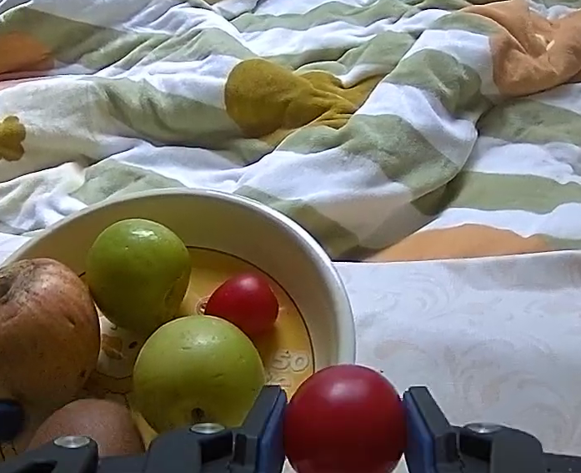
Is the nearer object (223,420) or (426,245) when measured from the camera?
(223,420)

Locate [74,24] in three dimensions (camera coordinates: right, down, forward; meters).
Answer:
(-0.321, -0.310, 0.842)

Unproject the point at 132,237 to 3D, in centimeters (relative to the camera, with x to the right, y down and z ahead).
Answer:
(-7.2, 0.0, 27.7)

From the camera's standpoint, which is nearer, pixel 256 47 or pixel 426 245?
pixel 426 245

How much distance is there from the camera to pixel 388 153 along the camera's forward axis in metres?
0.56

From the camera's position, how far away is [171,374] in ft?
0.75

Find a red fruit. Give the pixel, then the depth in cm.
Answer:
[345, 440], 12.1 cm

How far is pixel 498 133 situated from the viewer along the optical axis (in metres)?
0.67

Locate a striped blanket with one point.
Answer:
(333,75)

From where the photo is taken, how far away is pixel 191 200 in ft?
1.06

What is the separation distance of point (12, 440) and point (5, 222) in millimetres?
481

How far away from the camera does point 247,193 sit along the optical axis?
22.02 inches

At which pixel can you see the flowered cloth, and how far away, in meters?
(541, 325), 0.279 meters

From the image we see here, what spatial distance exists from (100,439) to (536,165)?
1.795 ft

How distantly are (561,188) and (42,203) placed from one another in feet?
1.83

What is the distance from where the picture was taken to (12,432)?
0.767 ft

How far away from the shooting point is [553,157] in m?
0.64

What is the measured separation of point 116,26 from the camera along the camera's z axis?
858mm

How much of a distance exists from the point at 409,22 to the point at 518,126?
0.768 ft

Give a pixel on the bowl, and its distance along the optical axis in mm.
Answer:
(333,284), 267 mm

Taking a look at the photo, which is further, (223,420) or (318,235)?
(318,235)
